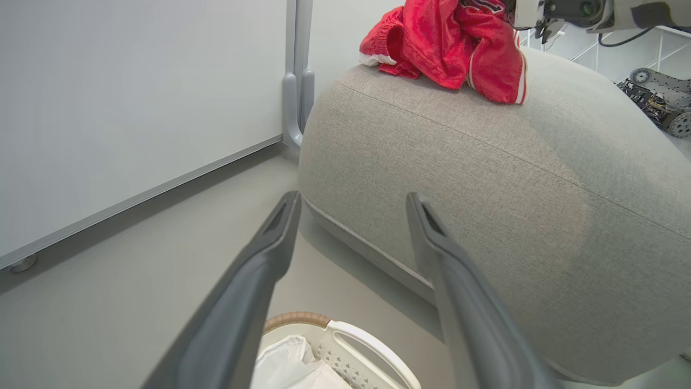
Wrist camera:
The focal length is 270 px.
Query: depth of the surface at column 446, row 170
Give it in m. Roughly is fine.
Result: 0.31m
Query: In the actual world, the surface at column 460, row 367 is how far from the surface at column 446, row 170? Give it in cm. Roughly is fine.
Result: 27cm
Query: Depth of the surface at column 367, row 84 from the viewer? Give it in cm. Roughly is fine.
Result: 38cm
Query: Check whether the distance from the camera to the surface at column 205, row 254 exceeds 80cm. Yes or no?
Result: no
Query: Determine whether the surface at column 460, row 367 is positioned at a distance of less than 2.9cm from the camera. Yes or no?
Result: no
